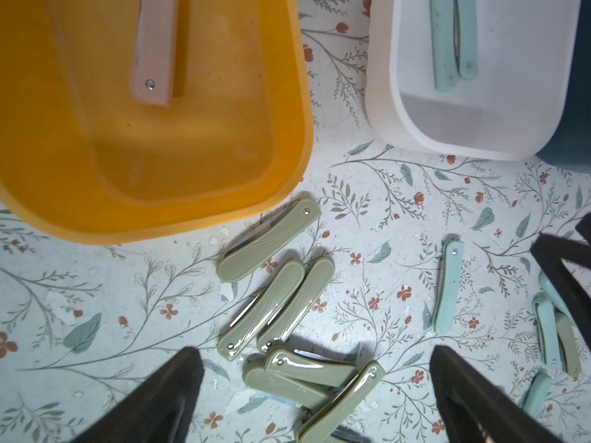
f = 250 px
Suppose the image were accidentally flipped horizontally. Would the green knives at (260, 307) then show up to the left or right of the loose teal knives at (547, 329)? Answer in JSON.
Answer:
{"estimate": "right"}
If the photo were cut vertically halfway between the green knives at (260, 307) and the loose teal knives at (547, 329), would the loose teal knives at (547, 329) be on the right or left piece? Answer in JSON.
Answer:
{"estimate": "right"}
